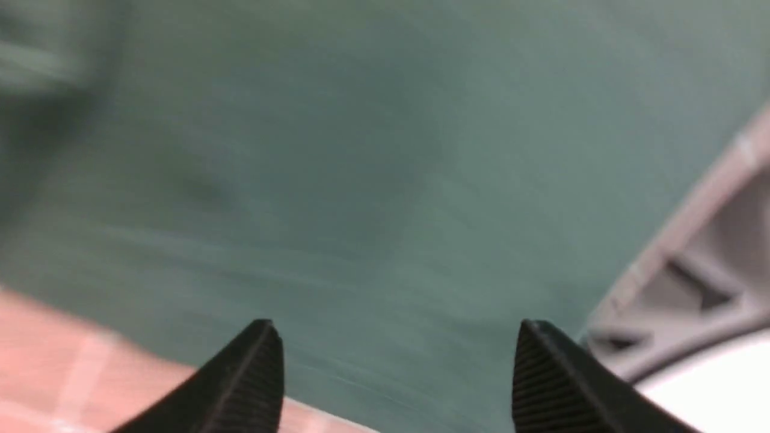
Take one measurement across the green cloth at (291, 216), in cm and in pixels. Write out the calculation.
Physical span ≈ 18.6 cm
Edges: (23, 216), (665, 216)
Span in pixels = 665 - 23 = 642 px
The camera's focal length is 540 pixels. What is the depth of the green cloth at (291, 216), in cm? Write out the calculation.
Depth = focal length * physical span / span in pixels = 540 * 18.6 / 642 = 15.6 cm
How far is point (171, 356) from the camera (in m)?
0.176
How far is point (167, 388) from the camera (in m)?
0.181
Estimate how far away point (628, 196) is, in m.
0.158
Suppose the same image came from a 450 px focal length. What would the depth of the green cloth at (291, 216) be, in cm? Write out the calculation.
Depth = focal length * physical span / span in pixels = 450 * 18.6 / 642 = 13.0 cm
